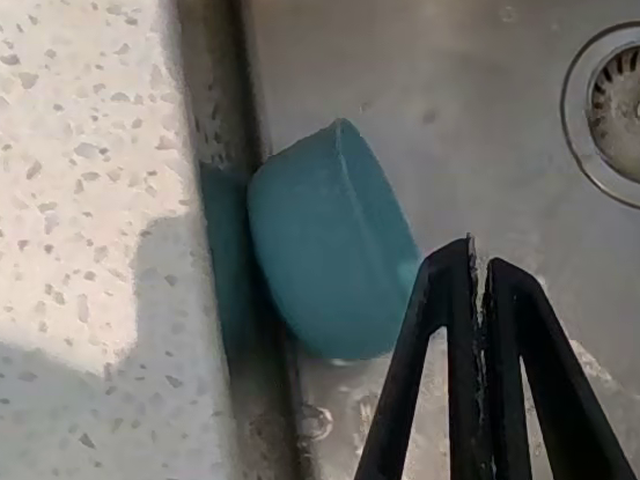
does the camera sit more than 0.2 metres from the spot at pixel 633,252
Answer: Yes
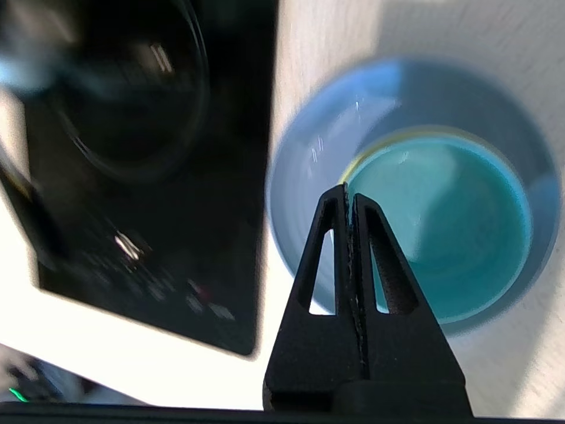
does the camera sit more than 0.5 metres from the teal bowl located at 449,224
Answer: No
